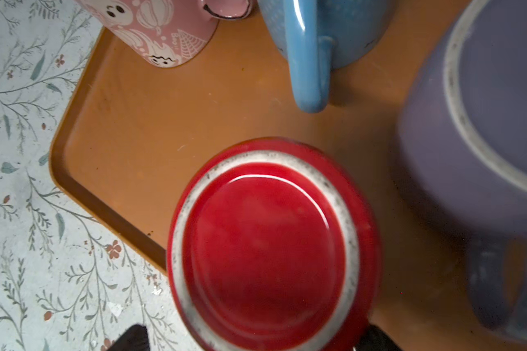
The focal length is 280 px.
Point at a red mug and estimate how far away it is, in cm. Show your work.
Position in the image: (266, 257)
Endpoints: (169, 242), (379, 277)
Size in the image = √((379 - 169)² + (277 - 242)²) = 213 px
Physical size ≈ 7.5 cm
Distance from the camera = focal length · physical size / size in the image = 280 · 7.5 / 213 = 9.9 cm
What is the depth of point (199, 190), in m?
0.107
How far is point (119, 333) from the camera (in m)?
0.220
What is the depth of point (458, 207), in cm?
10.3
